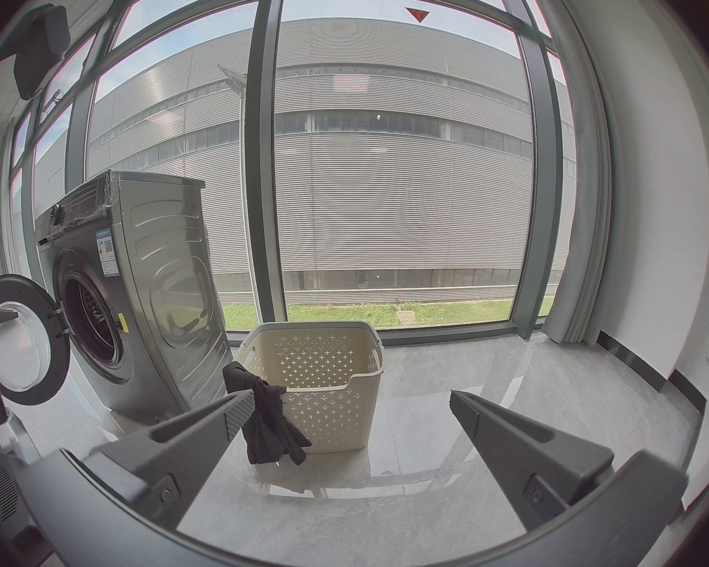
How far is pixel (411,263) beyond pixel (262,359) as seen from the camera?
around 40.3 cm
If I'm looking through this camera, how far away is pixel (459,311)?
around 115.8 cm
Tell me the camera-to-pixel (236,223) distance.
around 88.8 cm
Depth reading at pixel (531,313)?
around 105.1 cm
